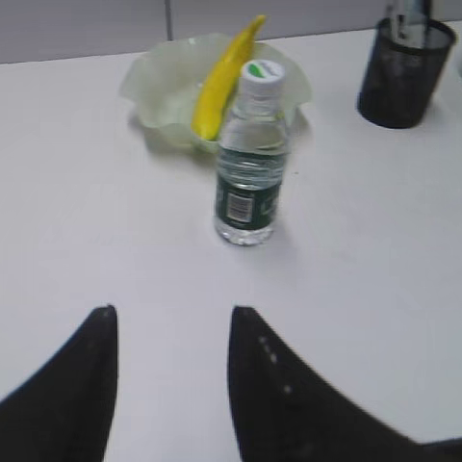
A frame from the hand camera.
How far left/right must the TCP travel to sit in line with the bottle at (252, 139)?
right: 6.6 cm
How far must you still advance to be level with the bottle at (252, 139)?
26.7 cm
